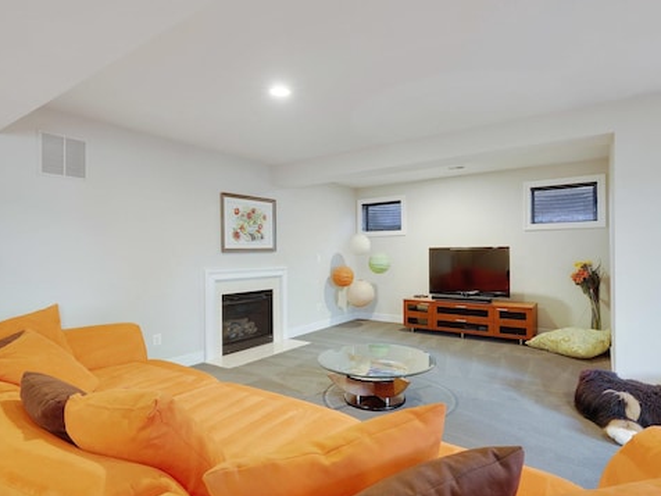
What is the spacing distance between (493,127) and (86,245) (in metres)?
3.82

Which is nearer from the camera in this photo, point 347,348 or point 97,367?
point 97,367

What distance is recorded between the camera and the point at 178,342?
4.07 metres

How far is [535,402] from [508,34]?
8.81 feet

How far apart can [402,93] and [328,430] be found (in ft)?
7.81

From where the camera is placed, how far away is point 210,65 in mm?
2460

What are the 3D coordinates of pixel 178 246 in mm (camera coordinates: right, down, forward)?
(-1611, -5, 4098)

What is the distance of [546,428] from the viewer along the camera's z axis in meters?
2.49

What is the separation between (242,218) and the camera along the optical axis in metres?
4.76

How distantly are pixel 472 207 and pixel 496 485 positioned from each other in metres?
5.47

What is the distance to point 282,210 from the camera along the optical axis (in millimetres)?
5373

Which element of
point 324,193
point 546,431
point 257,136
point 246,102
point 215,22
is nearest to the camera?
point 215,22

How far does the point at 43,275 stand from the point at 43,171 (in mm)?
843

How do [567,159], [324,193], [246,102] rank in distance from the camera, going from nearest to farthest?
[246,102]
[567,159]
[324,193]

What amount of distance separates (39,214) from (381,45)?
9.66ft

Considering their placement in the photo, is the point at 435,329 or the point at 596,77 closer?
the point at 596,77

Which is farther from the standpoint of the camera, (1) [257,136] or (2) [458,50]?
(1) [257,136]

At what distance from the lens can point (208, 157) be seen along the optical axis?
444cm

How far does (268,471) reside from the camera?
2.57ft

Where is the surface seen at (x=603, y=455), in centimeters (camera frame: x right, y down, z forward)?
(167, 126, 213)

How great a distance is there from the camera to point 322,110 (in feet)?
10.5

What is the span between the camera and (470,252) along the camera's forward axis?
5544 mm

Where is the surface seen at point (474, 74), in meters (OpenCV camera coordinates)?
(0.98, -1.17, 2.53)
